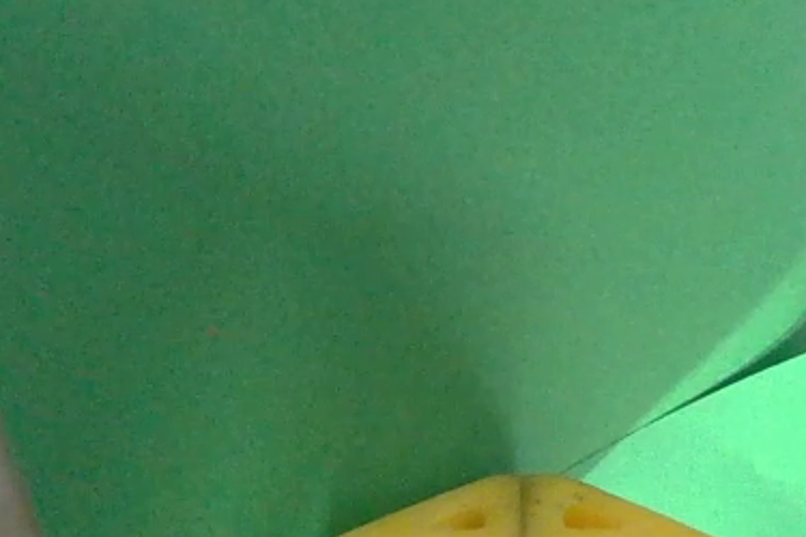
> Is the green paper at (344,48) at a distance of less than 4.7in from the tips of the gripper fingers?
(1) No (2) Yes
(2) Yes
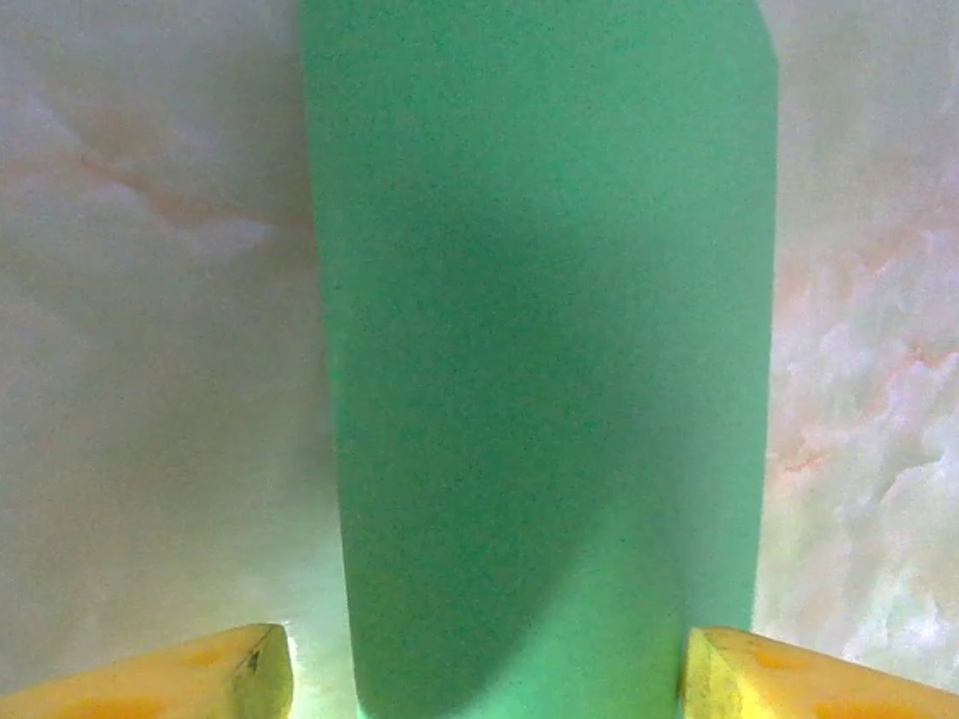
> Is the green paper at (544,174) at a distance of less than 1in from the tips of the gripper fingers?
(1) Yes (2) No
(2) No
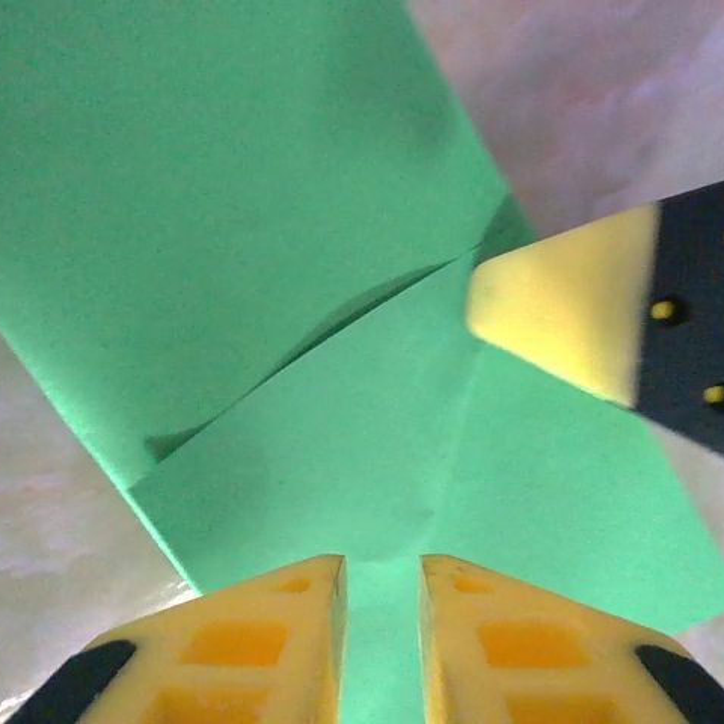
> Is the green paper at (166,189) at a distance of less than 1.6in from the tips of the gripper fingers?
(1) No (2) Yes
(1) No
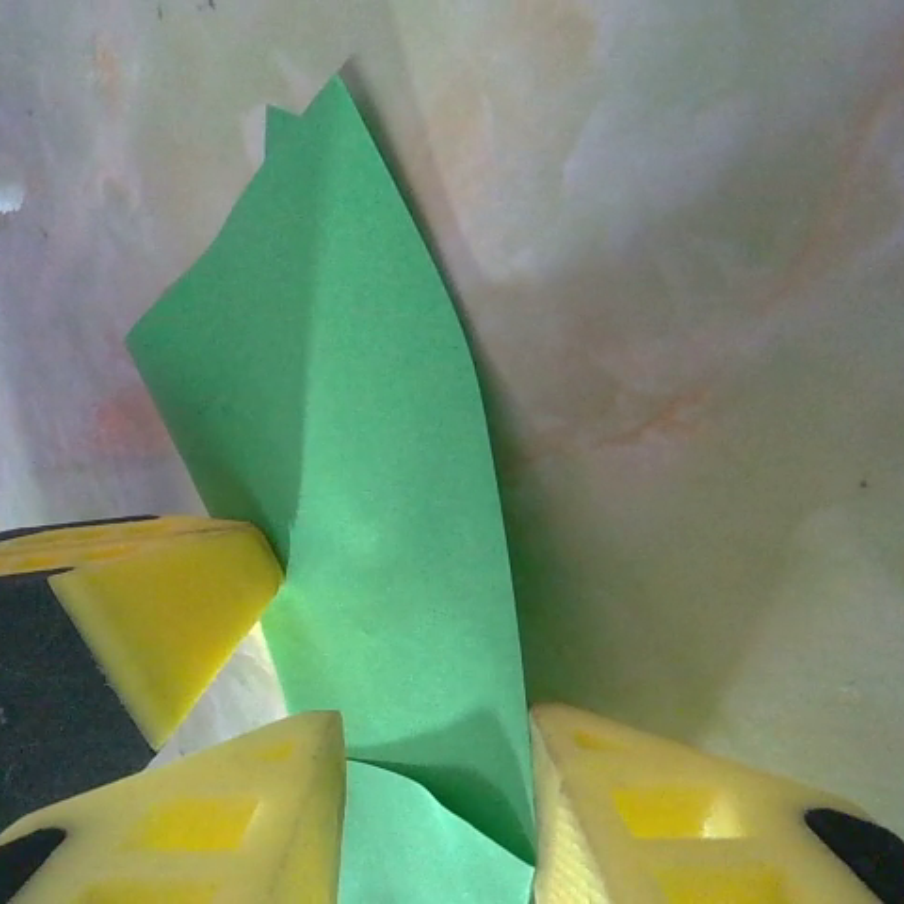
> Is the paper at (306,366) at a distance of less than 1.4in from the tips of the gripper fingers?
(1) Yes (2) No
(2) No
